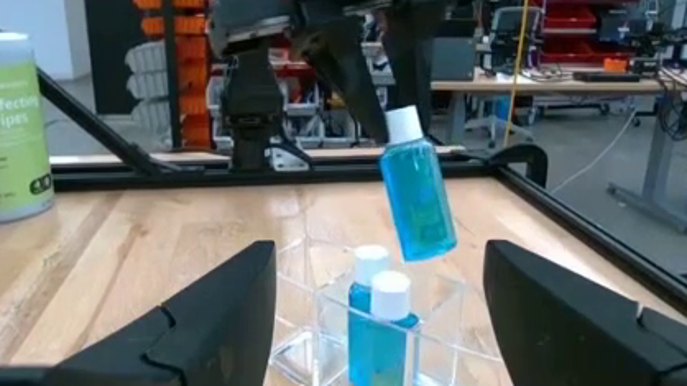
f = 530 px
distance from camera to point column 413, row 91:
32.0 cm.
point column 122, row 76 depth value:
381.6 cm.
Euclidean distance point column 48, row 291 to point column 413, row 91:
36.7 cm.
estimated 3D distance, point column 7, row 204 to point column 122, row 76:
355.3 cm.
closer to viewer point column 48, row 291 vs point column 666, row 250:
Point column 48, row 291.
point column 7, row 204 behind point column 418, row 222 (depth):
28.6 cm.
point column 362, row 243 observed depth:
58.1 cm.
